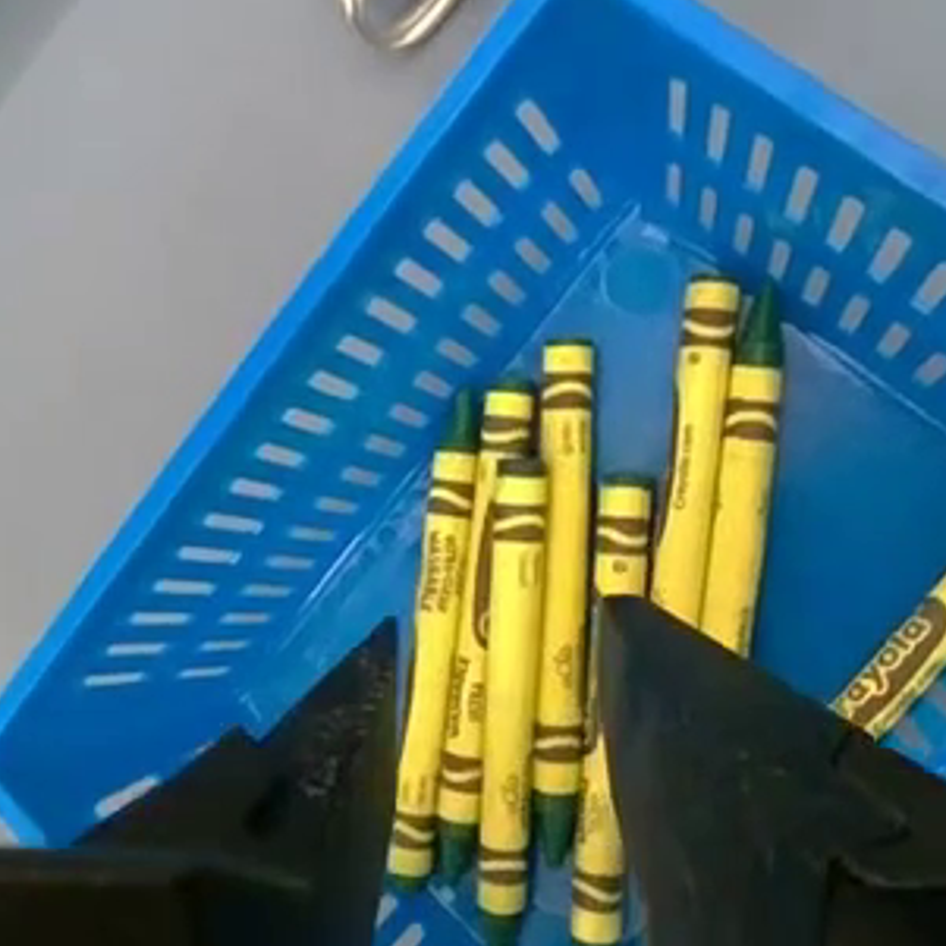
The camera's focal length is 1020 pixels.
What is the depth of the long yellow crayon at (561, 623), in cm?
17.6
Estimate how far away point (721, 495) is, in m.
0.164
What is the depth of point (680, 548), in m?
0.167
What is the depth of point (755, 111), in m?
0.125
